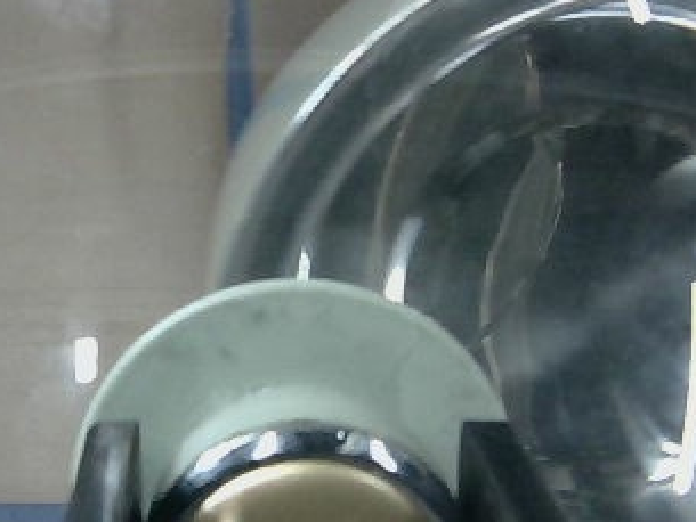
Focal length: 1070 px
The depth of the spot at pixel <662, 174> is 0.25 m.
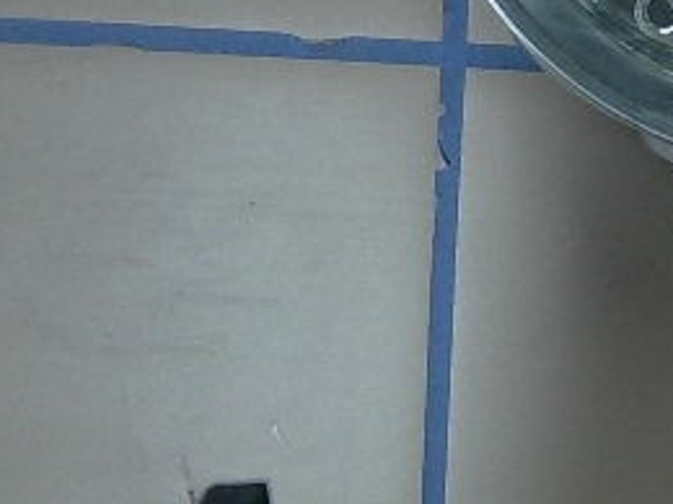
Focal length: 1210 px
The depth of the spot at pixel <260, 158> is 0.50 m.
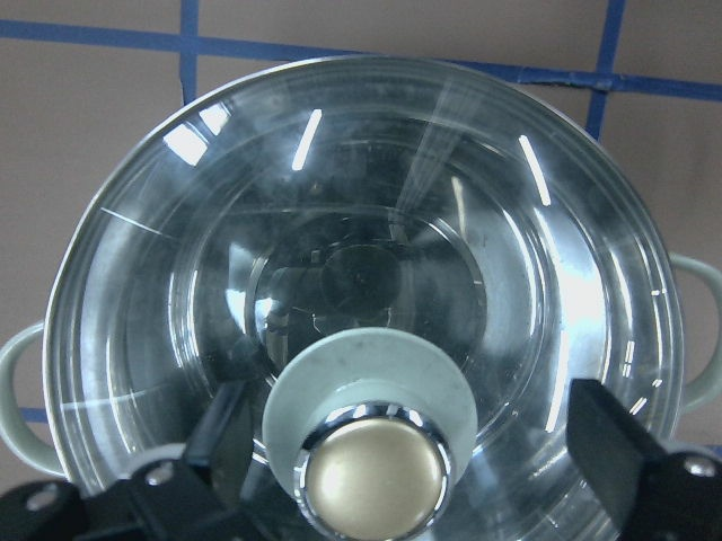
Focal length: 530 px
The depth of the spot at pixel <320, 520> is 0.15 m.
